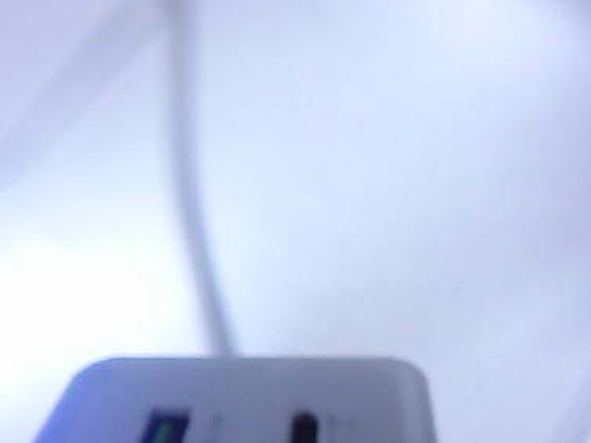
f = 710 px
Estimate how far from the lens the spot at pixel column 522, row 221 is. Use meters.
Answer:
Looks like 0.21 m.
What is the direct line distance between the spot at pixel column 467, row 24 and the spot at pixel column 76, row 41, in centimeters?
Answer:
I'd say 12 cm.
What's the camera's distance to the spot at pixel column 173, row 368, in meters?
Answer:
Maybe 0.09 m.
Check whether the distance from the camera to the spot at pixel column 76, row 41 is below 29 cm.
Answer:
yes
